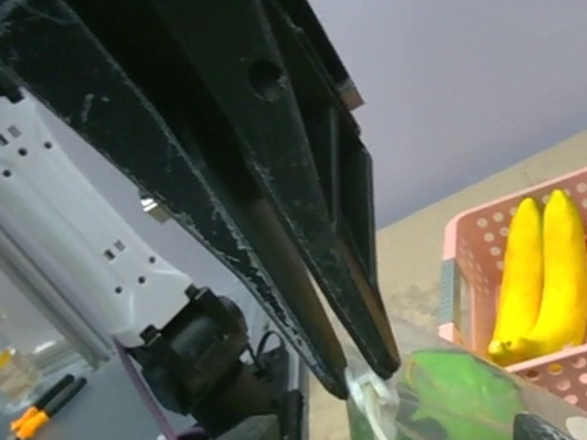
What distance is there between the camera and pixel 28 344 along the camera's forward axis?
0.953 m

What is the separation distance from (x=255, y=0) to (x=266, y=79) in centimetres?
1.7

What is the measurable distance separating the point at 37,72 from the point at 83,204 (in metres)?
0.378

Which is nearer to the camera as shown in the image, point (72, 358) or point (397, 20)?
point (397, 20)

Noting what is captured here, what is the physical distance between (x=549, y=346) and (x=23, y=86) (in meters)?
0.393

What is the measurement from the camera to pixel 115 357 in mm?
900

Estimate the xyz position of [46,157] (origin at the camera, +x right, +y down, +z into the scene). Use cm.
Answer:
(-17.4, -4.4, 51.2)

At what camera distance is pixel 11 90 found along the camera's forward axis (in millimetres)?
502

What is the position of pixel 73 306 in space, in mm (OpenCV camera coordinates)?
(-274, 112, 891)

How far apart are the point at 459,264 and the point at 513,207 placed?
7.2 cm

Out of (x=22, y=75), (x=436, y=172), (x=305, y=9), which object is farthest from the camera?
(x=436, y=172)

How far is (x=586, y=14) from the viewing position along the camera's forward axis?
0.715 metres

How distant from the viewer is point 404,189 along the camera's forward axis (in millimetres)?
823

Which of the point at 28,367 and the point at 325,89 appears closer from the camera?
the point at 325,89

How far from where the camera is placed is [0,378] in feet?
2.914

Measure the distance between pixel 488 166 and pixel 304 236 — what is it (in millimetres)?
684

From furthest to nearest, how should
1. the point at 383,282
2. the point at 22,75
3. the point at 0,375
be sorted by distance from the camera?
1. the point at 0,375
2. the point at 383,282
3. the point at 22,75

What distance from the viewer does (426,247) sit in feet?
2.394

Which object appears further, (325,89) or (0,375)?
(0,375)

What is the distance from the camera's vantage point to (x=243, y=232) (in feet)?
0.546

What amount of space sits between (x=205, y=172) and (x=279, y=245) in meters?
0.025

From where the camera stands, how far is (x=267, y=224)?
169 mm

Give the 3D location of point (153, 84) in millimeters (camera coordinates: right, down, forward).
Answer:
(-31, -30, 158)
